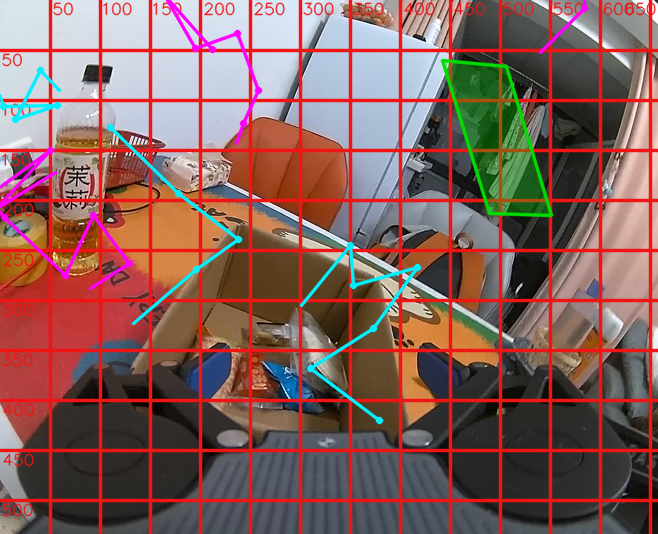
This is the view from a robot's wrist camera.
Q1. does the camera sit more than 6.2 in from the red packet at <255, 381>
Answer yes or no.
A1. yes

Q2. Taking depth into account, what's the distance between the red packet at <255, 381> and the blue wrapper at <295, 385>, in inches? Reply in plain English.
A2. Somewhere around 1.3 in.

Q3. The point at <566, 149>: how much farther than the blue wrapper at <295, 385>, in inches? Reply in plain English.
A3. The point at <566, 149> is 84.9 in farther back.

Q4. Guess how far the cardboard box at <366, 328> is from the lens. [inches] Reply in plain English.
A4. Close to 11.2 in.

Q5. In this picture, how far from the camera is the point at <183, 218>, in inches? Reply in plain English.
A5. I'd estimate 18.9 in.

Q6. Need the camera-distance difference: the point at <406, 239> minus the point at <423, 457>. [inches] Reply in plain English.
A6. It's 34.5 in farther away.

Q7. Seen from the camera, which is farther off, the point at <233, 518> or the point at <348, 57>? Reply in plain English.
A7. The more distant is the point at <348, 57>.

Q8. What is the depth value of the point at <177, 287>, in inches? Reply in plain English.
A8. It's roughly 13.2 in from the lens.

